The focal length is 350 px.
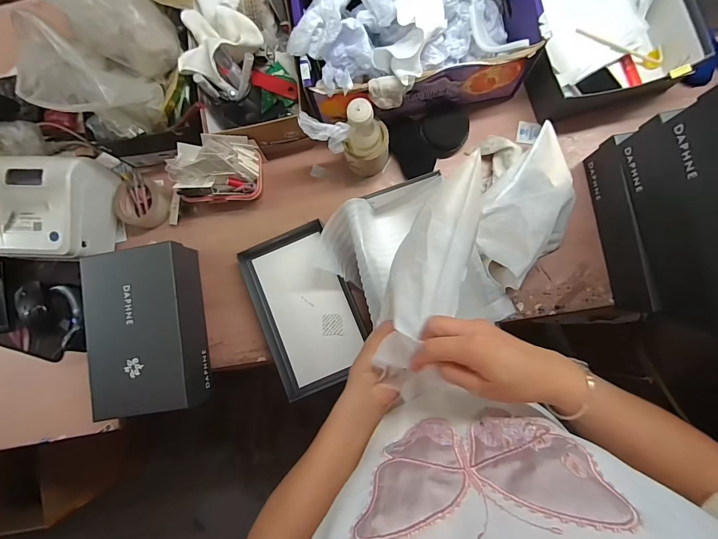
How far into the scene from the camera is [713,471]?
0.987 feet

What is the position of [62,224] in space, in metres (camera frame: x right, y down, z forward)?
(-0.541, -0.082, 0.630)

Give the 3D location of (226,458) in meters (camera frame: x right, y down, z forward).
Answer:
(-0.493, 0.701, 1.281)

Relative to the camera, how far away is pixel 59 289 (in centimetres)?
70.9

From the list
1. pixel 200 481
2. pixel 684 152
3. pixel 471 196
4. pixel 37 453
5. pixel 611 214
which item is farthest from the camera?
pixel 200 481

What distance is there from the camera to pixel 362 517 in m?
0.26

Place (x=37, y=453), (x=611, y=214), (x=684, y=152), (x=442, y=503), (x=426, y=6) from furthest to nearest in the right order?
1. (x=37, y=453)
2. (x=611, y=214)
3. (x=426, y=6)
4. (x=684, y=152)
5. (x=442, y=503)

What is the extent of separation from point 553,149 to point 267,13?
596 millimetres

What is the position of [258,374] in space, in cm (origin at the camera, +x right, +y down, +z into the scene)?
(-36.1, 37.7, 124.3)

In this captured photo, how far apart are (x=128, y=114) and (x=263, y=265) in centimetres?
35.5

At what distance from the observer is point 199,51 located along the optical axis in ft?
1.95

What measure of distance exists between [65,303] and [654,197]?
42.34 inches

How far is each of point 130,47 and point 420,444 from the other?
75.1 centimetres

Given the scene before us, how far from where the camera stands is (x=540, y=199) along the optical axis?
1.903ft

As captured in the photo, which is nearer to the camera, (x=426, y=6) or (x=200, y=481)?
(x=426, y=6)

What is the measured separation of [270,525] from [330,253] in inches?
16.38

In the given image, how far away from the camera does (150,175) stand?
0.72 metres

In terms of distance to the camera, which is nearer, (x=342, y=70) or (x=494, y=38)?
(x=342, y=70)

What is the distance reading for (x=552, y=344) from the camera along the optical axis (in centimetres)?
115.4

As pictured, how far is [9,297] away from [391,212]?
0.81 m

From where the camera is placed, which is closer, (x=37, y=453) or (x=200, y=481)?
(x=37, y=453)

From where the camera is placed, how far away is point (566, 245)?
647 mm

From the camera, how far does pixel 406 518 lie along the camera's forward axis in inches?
9.52
